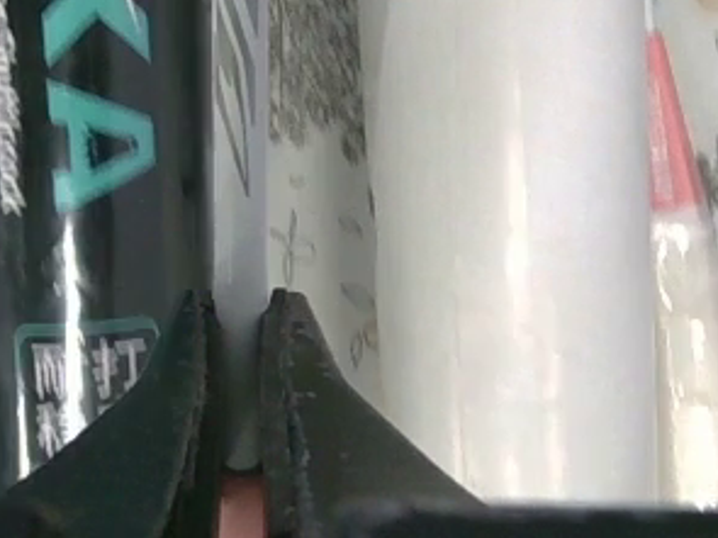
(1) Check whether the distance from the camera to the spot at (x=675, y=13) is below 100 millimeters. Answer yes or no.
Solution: no
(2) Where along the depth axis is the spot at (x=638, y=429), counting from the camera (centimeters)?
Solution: 24.9 centimeters
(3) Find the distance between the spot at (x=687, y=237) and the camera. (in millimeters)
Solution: 271 millimeters
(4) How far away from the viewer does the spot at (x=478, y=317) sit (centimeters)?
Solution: 23.7 centimeters
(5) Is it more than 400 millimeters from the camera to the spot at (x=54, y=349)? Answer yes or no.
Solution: no
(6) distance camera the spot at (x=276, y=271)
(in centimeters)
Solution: 29.6 centimeters
